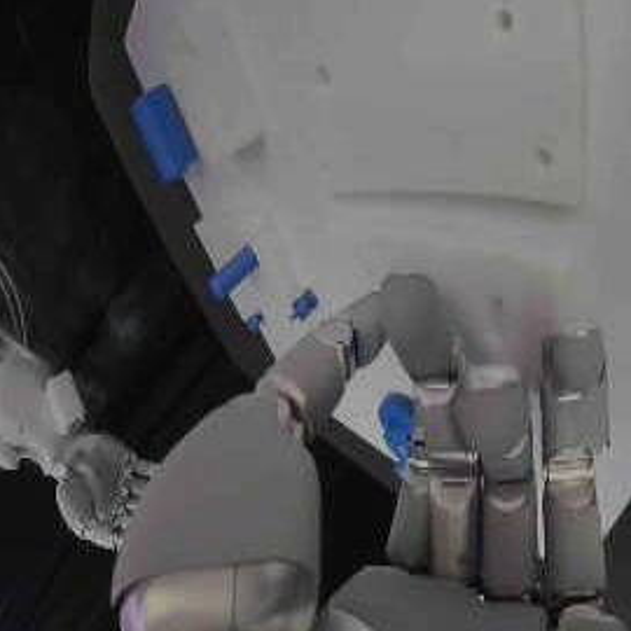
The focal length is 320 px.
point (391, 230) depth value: 134mm
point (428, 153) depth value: 100mm
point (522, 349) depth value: 107mm
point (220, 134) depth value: 165mm
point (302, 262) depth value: 222mm
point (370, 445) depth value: 373mm
